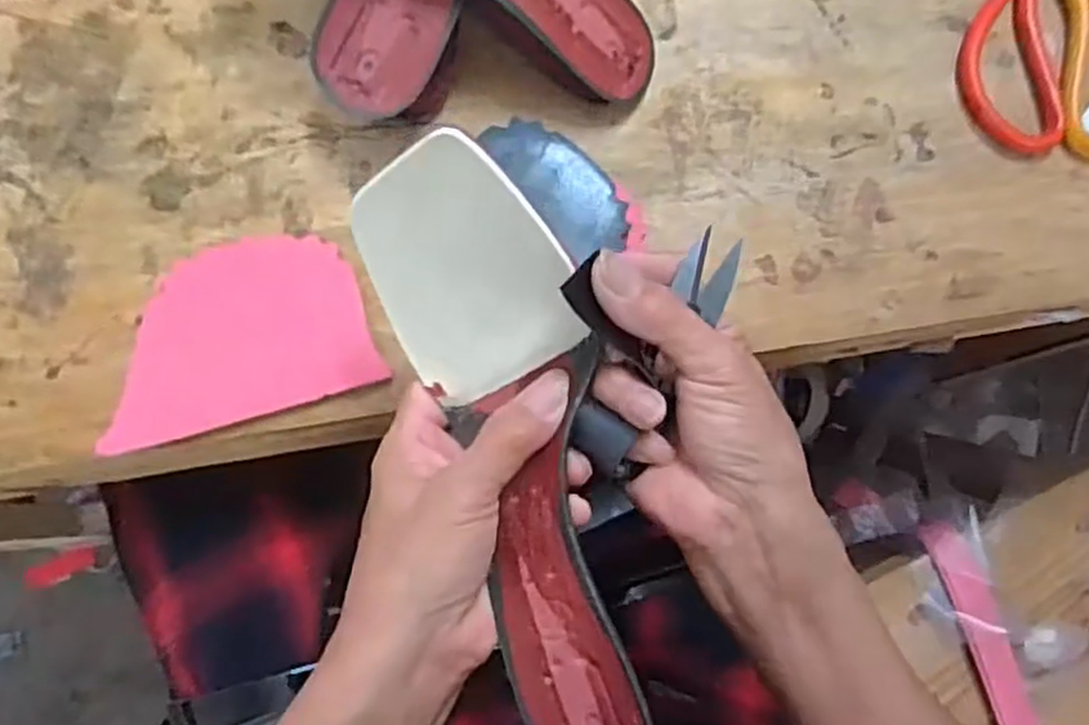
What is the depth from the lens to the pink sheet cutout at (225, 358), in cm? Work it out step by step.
Opposite edges: (95, 452), (390, 367)
Real size parallel to the image plane ≈ 14.7 cm
Size in the image = √((390 − 95)² + (452 − 367)²) = 307 px
Focal length ≈ 820 px
Distance from the camera = focal length × real size ÷ size in the image = 820 × 14.7 ÷ 307 = 39.3 cm
